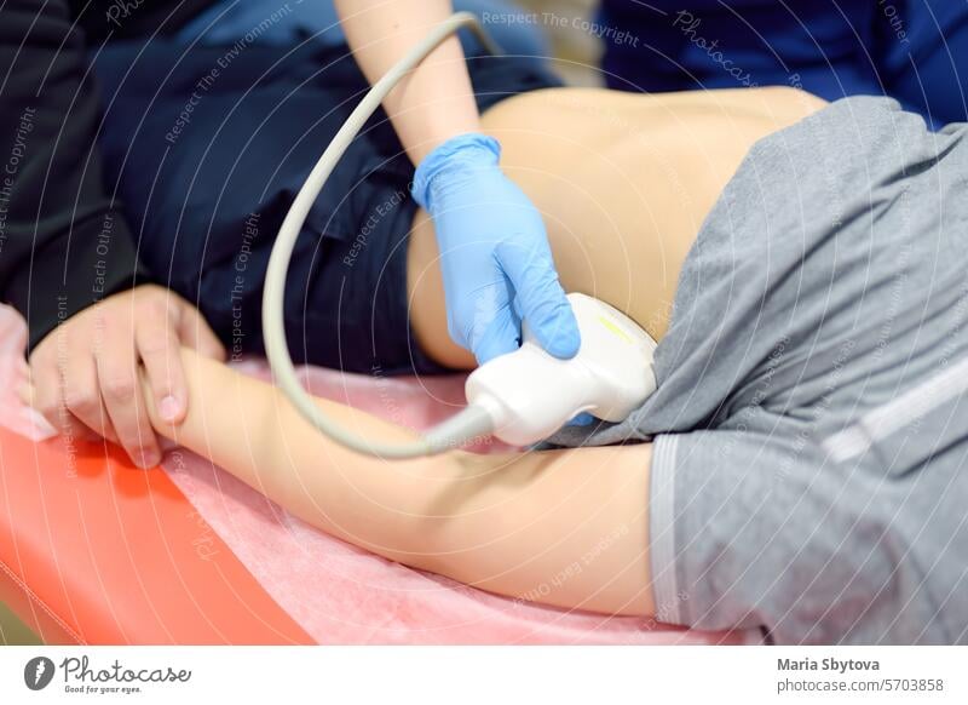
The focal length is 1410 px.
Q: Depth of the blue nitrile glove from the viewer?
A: Close to 0.983 meters.
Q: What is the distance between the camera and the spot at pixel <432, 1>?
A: Approximately 1.071 meters.
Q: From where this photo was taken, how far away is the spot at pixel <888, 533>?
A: 0.882 meters.
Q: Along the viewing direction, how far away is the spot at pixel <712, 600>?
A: Estimated at 0.929 meters.
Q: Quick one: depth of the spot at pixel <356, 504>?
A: I'd say 0.975 meters.
